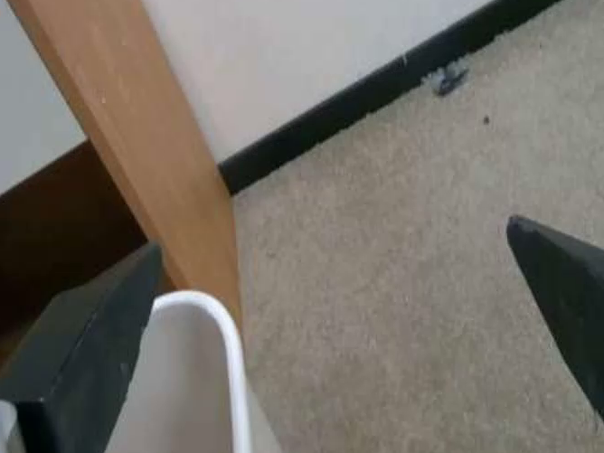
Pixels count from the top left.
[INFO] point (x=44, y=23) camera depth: 349 millimetres
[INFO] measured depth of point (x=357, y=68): 788 millimetres
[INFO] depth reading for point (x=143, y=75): 546 millimetres
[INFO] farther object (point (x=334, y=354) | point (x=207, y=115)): Point (x=207, y=115)
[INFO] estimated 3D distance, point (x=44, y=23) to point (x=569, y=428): 509 millimetres
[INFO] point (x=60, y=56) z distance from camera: 357 millimetres
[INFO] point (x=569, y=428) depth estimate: 384 millimetres
